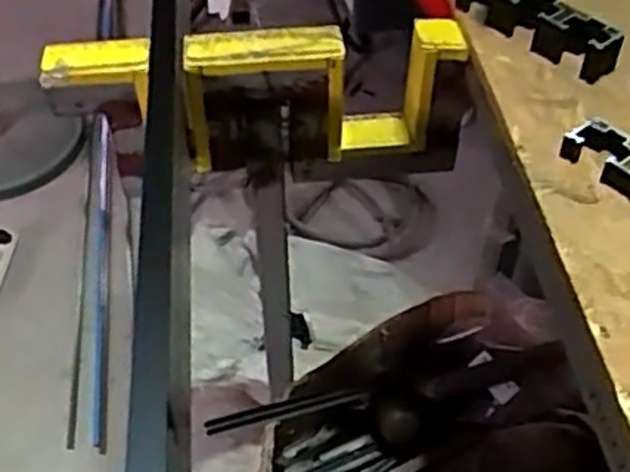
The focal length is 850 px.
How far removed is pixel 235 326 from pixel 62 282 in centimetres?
61.0

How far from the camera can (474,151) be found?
6.290 feet

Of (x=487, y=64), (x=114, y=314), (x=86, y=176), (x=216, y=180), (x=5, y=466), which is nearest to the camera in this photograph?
(x=487, y=64)

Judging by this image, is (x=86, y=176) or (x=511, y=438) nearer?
(x=511, y=438)

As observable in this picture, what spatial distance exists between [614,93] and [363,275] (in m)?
0.80

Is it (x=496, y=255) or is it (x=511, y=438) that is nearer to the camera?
(x=511, y=438)

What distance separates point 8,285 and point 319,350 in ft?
2.49

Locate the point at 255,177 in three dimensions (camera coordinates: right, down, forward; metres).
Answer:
(-0.052, -0.051, 0.748)

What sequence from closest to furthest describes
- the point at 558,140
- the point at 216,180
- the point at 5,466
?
1. the point at 558,140
2. the point at 216,180
3. the point at 5,466

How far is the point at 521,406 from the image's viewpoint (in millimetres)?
1048

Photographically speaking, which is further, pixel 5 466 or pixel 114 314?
pixel 114 314

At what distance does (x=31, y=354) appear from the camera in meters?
1.60

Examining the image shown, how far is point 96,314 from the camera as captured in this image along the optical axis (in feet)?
5.52

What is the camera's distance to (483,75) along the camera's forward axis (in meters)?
0.63

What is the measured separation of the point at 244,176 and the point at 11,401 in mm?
991

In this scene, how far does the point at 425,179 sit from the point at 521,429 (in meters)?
0.92

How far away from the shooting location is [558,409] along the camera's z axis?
3.426 ft

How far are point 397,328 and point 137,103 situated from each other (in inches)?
19.93

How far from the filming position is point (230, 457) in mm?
1312

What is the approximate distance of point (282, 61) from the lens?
672mm

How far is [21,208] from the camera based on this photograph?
1885 millimetres

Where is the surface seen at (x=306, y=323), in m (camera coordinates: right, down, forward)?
(-0.013, 0.133, 1.290)

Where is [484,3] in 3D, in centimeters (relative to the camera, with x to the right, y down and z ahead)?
(13.5, -18.5, 67.3)
